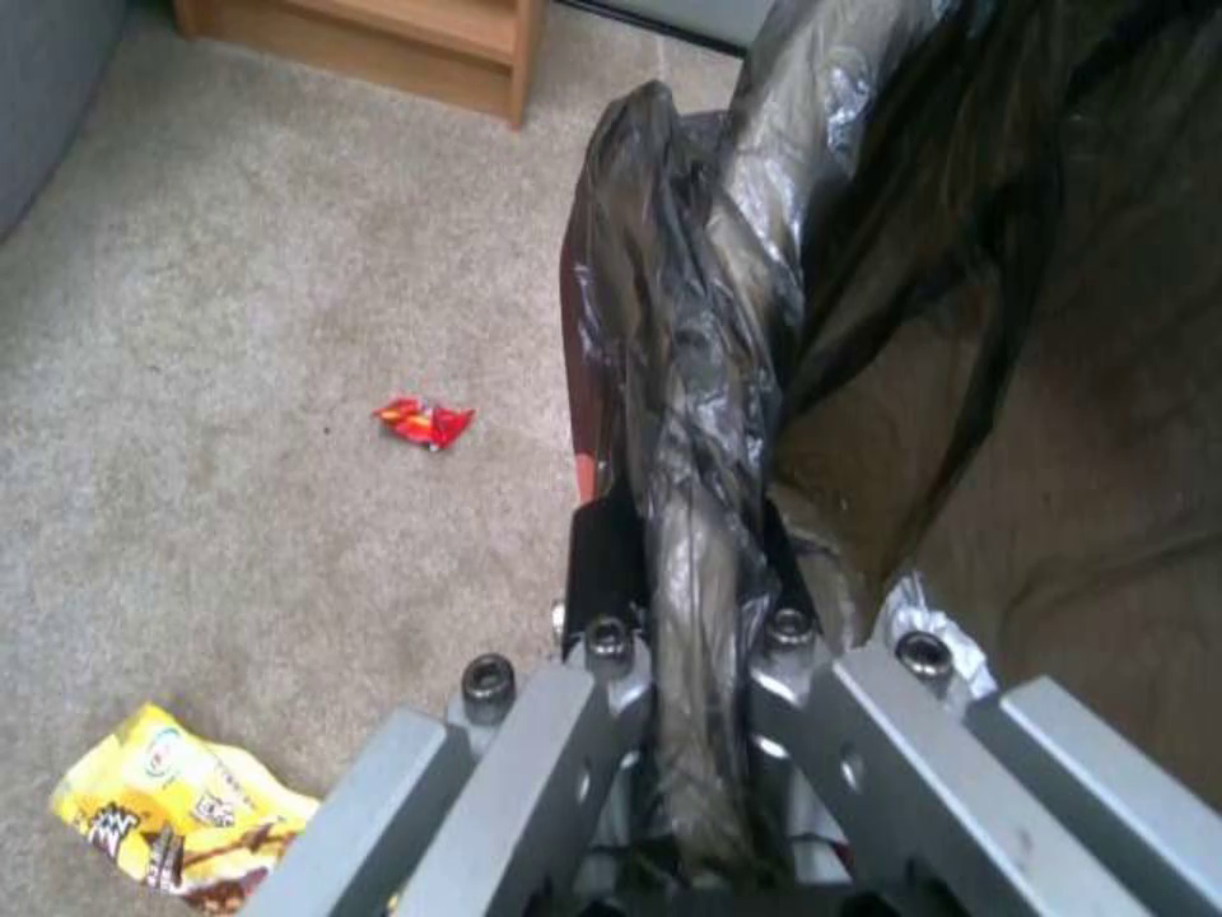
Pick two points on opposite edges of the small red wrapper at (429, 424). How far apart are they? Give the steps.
Physical span ≈ 7.4 cm
Edges: (373, 413), (464, 432)
Span in pixels = sqrt((464 - 373)^2 + (432 - 413)^2) = 93 px
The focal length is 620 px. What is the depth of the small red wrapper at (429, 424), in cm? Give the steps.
Distance from the camera = focal length * physical span / span in pixels = 620 * 7.4 / 93 = 49.3 cm
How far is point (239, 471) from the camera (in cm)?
48.0
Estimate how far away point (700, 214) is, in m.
0.127
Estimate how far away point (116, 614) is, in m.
0.411
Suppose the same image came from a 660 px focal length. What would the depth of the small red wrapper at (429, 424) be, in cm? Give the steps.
Distance from the camera = focal length * physical span / span in pixels = 660 * 7.4 / 93 = 52.5 cm
